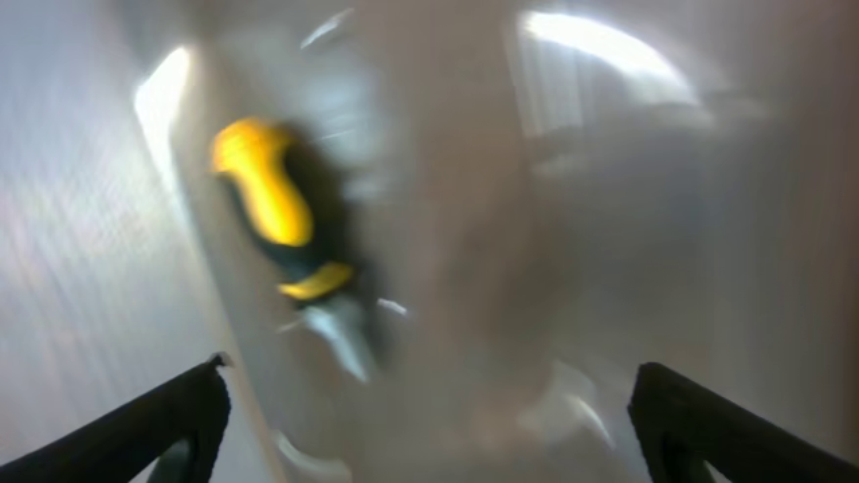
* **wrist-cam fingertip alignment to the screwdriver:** left 2.0 inches / up 0.6 inches
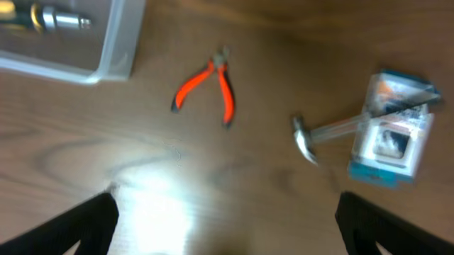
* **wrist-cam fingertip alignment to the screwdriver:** left 9.8 inches / up 3.0 inches
